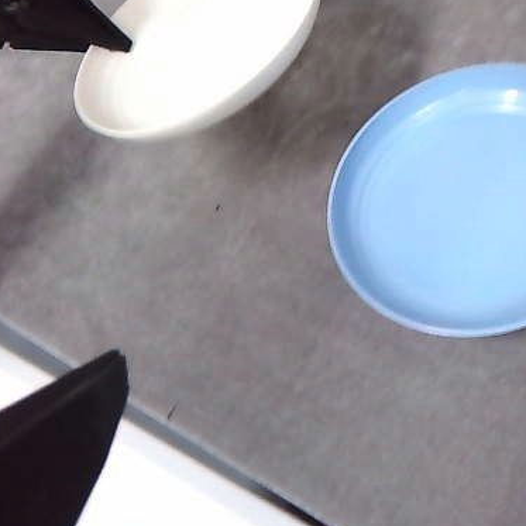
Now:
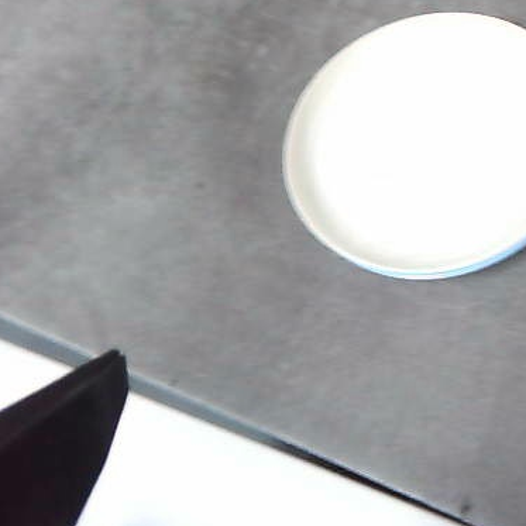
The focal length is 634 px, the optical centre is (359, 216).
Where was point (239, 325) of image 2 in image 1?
[243, 361]
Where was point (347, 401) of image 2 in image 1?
[350, 459]
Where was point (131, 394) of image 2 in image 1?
[126, 419]
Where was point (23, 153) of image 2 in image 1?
[43, 153]
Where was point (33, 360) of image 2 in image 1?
[28, 370]
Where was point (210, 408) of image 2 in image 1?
[205, 448]
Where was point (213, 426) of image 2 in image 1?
[206, 468]
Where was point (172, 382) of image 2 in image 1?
[169, 415]
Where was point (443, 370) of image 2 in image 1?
[455, 439]
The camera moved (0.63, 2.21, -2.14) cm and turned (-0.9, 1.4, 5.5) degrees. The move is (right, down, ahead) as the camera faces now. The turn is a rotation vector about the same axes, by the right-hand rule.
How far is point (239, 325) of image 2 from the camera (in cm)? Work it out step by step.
Same point in image 1: (243, 361)
Lens distortion: small
Without the rotation = (243, 361) rotated by (0.9, -1.4, -5.5) degrees = (241, 362)
Shift in y = 362 - 325 = 37 px
Pixels from centre = 362 - 216 = 146 px
Depth = (focal length * move down - pixels from centre * move ahead) / shift = (634 * 2.21 - 146 * (-2.14)) / 37 = (1401.14 - (-312.44)) / 37 = 1713.58 / 37 = 46.3 cm
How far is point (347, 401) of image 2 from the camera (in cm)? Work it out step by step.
Same point in image 1: (350, 459)
Lens distortion: small
Without the rotation = (350, 459) rotated by (0.9, -1.4, -5.5) degrees = (357, 448)
Shift in y = 448 - 401 = 47 px
Pixels from centre = 448 - 216 = 232 px
Depth = (focal length * move down - pixels from centre * move ahead) / shift = (634 * 2.21 - 232 * (-2.14)) / 47 = (1401.14 - (-496.48)) / 47 = 1897.62 / 47 = 40.4 cm
